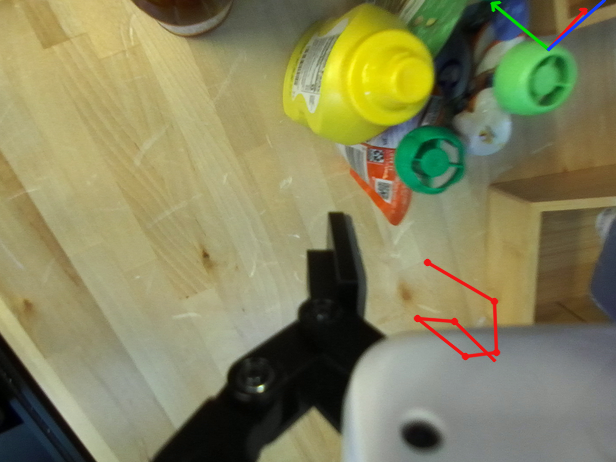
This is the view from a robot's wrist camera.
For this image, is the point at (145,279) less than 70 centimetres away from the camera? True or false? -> true
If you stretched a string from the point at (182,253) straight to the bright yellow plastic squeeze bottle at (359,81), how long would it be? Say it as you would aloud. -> twenty-one centimetres
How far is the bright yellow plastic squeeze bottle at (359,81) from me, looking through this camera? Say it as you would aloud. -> nineteen centimetres
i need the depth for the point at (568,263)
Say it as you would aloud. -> forty-one centimetres
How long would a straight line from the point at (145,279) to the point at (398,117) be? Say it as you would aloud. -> twenty-three centimetres
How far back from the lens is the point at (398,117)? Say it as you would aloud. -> twenty centimetres
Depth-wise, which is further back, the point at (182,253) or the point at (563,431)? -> the point at (182,253)
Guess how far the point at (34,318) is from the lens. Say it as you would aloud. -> thirty-three centimetres
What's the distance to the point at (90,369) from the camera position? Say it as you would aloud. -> thirty-five centimetres
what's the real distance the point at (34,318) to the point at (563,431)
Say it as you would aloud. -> thirty-six centimetres
